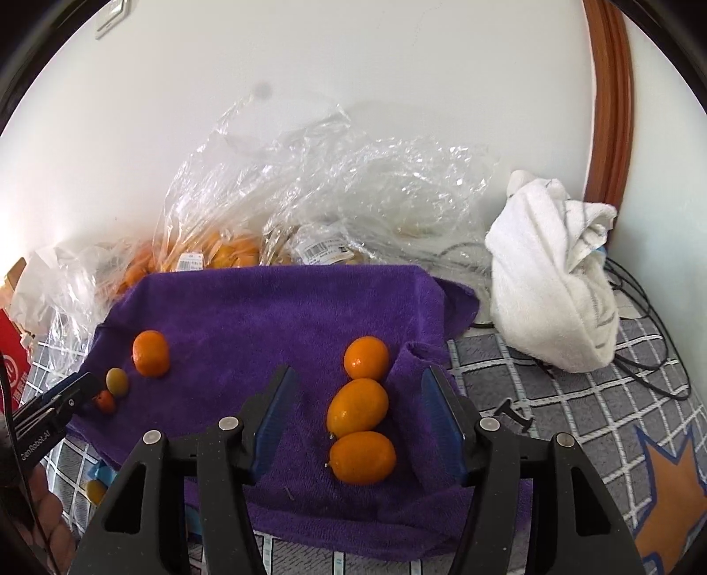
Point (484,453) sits 6.4 centimetres from the camera.
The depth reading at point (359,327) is 22.7 centimetres.
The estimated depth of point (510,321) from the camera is 18.9 centimetres.
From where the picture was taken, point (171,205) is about 29.8 centimetres away.
